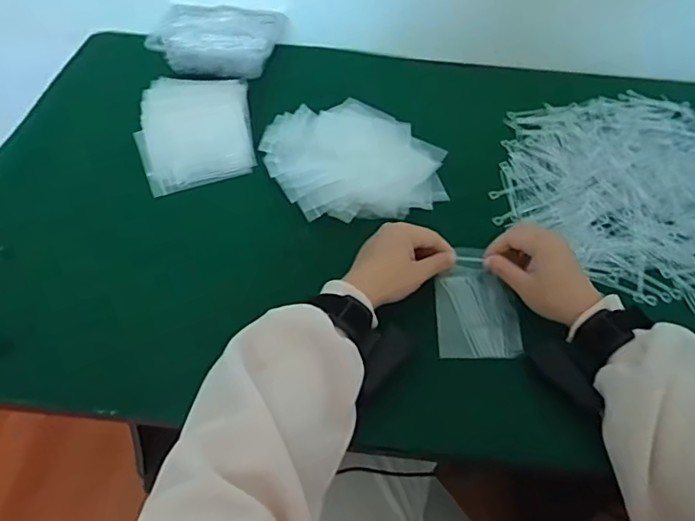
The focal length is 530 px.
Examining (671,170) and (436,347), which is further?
(671,170)

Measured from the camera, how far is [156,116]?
643 mm

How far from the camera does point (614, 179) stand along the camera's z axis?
0.638 metres

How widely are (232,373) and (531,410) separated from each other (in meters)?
0.270

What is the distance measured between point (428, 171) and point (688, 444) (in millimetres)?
385

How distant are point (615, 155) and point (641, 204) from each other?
84 millimetres

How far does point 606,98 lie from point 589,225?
0.854 feet

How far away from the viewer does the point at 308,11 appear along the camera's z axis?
85.1 cm

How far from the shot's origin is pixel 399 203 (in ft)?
1.976

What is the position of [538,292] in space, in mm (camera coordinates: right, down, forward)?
(181, 30, 501)

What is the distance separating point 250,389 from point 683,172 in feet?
1.908

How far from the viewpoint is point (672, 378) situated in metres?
0.415

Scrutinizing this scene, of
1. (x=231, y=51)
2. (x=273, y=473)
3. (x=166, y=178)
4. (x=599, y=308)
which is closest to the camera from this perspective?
(x=273, y=473)

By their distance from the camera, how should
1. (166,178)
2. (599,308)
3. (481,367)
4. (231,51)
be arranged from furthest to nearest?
(231,51), (166,178), (481,367), (599,308)

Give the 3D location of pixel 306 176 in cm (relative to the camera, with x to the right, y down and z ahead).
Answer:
(-4.8, -9.9, 62.5)

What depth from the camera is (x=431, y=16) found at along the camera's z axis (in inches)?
32.68

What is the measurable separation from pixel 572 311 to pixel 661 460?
0.137m

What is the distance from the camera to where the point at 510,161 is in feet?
2.187

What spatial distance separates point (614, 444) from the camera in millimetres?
431

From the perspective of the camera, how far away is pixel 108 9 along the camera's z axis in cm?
87.9

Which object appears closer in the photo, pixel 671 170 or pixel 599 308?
pixel 599 308

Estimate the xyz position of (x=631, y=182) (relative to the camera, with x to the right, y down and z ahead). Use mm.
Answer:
(341, -94, 634)

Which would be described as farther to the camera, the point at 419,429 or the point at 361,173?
the point at 361,173
